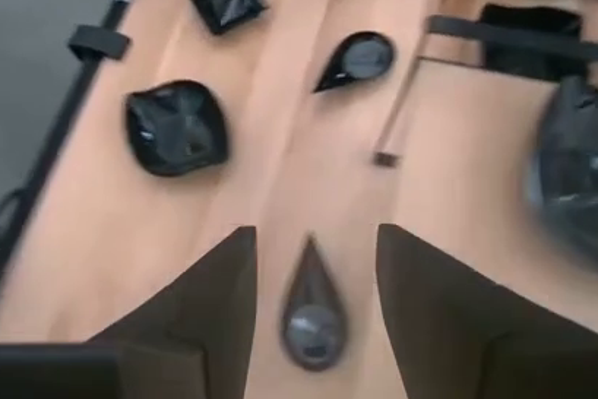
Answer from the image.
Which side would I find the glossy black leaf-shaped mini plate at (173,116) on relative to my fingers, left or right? left
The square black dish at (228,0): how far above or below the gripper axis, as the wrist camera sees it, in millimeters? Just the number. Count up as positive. 44
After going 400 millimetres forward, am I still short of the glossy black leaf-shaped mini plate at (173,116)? No.
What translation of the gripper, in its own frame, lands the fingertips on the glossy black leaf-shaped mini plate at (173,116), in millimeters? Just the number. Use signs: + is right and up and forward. -97, -46, 292
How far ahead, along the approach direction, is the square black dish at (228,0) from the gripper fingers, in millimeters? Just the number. 389
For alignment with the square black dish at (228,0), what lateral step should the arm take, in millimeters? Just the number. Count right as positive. -57
